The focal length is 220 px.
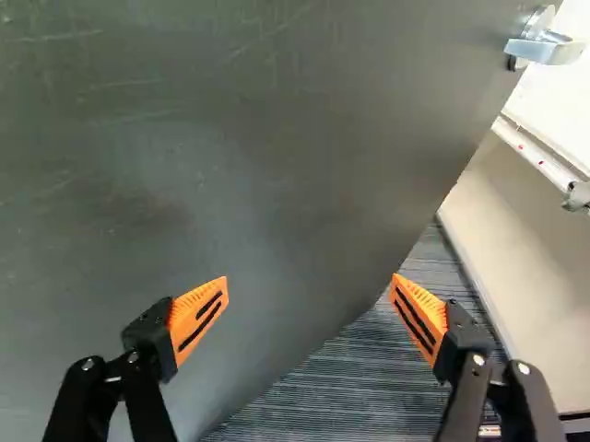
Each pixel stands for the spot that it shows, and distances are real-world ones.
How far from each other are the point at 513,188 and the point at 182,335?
4.662 ft

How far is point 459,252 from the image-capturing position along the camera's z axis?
1206 millimetres

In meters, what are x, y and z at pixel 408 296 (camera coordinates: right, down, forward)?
(0.072, 0.045, 0.149)

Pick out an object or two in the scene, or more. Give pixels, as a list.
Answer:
- door panel (230, 166)
- handle (544, 47)

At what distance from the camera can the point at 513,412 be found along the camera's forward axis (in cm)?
8.9

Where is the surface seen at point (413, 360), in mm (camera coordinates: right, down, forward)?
(473, 557, 926)

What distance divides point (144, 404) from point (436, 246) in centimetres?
154.2

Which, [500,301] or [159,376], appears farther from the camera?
[500,301]

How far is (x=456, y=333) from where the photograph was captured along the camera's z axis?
11.2 centimetres

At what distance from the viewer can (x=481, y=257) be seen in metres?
1.140

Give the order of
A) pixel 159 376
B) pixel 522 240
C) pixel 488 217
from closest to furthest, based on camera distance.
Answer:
pixel 159 376
pixel 522 240
pixel 488 217

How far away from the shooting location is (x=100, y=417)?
92 millimetres

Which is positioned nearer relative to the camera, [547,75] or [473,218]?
[547,75]

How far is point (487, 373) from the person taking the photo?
0.310 ft

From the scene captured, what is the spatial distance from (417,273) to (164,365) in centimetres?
131.8

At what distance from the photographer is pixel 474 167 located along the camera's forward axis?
1.311 meters

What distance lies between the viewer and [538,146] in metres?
0.775

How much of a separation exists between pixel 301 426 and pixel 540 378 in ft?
3.114
